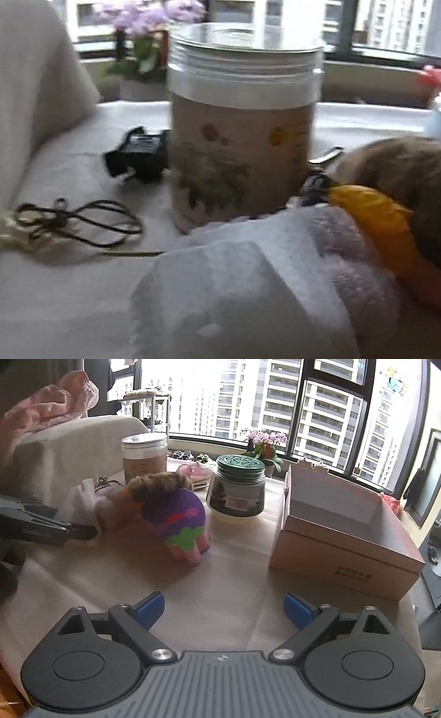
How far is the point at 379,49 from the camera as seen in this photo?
2.40m

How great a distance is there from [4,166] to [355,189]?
195 millimetres

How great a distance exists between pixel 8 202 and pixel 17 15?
11.9 cm

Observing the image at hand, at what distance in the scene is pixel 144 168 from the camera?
29.6cm

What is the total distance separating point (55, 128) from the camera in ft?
1.19

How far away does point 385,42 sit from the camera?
2387 millimetres

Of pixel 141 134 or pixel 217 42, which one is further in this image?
pixel 141 134

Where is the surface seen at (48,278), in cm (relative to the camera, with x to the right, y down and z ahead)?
(-8.4, 4.5, 21.7)

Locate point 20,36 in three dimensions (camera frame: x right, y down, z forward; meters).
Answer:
(-0.128, -0.098, 0.282)

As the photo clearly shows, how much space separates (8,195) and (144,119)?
0.15 m

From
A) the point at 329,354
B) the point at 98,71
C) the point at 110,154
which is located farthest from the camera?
the point at 98,71

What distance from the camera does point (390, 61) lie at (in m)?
2.35

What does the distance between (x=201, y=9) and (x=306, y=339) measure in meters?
1.96

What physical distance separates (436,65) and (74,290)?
262.0 cm

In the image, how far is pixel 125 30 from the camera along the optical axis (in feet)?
5.90

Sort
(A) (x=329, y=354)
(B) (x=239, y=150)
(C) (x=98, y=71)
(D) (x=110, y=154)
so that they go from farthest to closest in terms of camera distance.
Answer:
(C) (x=98, y=71) → (D) (x=110, y=154) → (B) (x=239, y=150) → (A) (x=329, y=354)

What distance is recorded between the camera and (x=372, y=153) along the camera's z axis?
21.0cm

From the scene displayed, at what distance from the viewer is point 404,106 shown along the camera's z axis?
2.38 m

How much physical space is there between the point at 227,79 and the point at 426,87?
241.0 centimetres

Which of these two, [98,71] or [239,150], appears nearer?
[239,150]

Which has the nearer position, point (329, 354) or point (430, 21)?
point (329, 354)

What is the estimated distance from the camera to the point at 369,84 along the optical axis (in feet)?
7.61

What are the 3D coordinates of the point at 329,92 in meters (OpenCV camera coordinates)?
(0.528, -0.443, 2.307)
